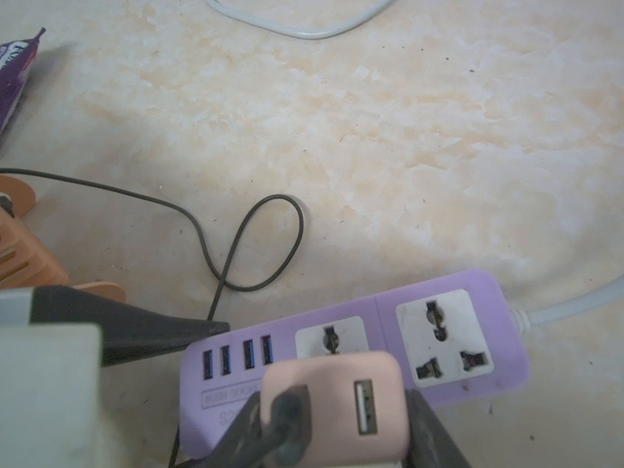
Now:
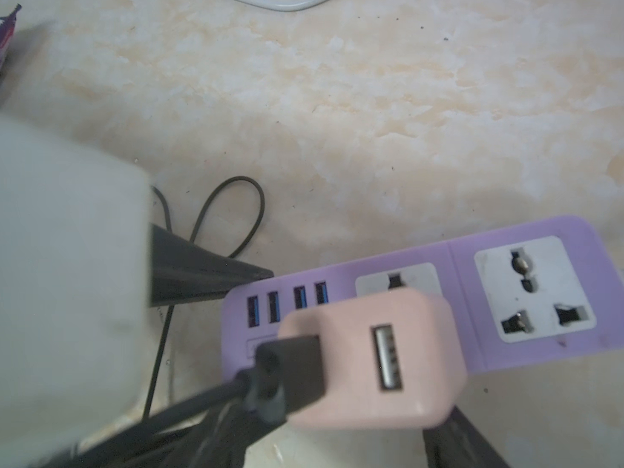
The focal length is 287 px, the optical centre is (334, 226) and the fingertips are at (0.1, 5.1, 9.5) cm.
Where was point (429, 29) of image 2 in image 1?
[454, 60]
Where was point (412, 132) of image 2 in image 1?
[442, 164]
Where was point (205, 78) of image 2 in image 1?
[230, 104]
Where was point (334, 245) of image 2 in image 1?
[366, 280]
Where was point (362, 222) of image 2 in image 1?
[395, 256]
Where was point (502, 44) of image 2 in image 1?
[528, 77]
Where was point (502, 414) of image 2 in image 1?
out of view
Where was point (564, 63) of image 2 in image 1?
[591, 98]
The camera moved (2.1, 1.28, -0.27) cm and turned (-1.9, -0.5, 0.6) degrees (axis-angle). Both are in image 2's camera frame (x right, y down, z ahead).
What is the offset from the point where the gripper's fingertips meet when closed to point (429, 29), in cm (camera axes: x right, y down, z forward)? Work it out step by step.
Match in image 1: (454, 60)
Lens distortion: small
Corrected for the turn = (454, 60) rotated by (1.9, 0.5, -0.6) degrees = (458, 45)
Shift in x = 458 - 429 = 29 px
Pixels from centre = 458 - 334 = 124 px
Depth = (focal length · move right - pixels from centre · move ahead) / shift = (287 · 2.1 - 124 · (-0.27)) / 29 = (602.7 - (-33.48)) / 29 = 636.18 / 29 = 21.9 cm
Right of the camera ≈ 7.3 cm
Down from the camera ≈ -14.1 cm
Offset = (right, down, depth) - fingertips = (7.3, -14.1, 21.9) - (0.1, 5.1, 9.5) = (7.2, -19.2, 12.4) cm
Would closing now pinch that exact spot? no
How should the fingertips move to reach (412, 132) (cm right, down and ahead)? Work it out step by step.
Match in image 1: (442, 164)
Lens distortion: small
Corrected for the turn = (442, 164) rotated by (1.9, 0.5, -0.6) degrees = (445, 153)
Shift in x = 445 - 412 = 33 px
Pixels from centre = 445 - 334 = 111 px
Depth = (focal length · move right - pixels from centre · move ahead) / shift = (287 · 2.1 - 111 · (-0.27)) / 33 = (602.7 - (-29.97)) / 33 = 632.67 / 33 = 19.2 cm
Right of the camera ≈ 5.2 cm
Down from the camera ≈ -5.9 cm
Offset = (right, down, depth) - fingertips = (5.2, -5.9, 19.2) - (0.1, 5.1, 9.5) = (5.1, -11.0, 9.7) cm
Would closing now pinch that exact spot? no
